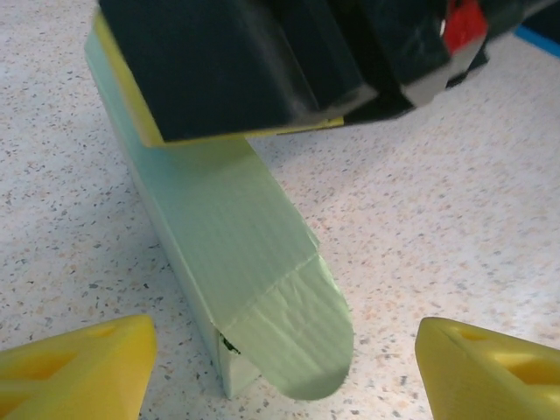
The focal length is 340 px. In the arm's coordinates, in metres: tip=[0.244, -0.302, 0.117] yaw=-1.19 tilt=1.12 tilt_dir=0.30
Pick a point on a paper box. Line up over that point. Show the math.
Paper box: pixel (269, 308)
Where the gripper would land: (284, 334)
Offset right in the image ≈ -0.006 m
Offset up in the image ≈ 0.001 m
Image right, in the arm's axes = (cos(yaw), sin(yaw)) = (cos(-1.19), sin(-1.19)) = (0.372, -0.928)
Image up, in the arm's axes = (-sin(yaw), cos(yaw)) = (0.928, 0.372)
Move = offset right * image right + offset up * image up = -0.006 * (0.372, -0.928) + 0.001 * (0.928, 0.372) = (-0.001, 0.006) m
Target = tip + move = (0.244, -0.302) + (-0.001, 0.006) = (0.243, -0.296) m
Length of the move = sqrt((-0.001)^2 + 0.006^2) = 0.006 m
Already lined up (within 0.02 m)? 0.006 < 0.02, so yes
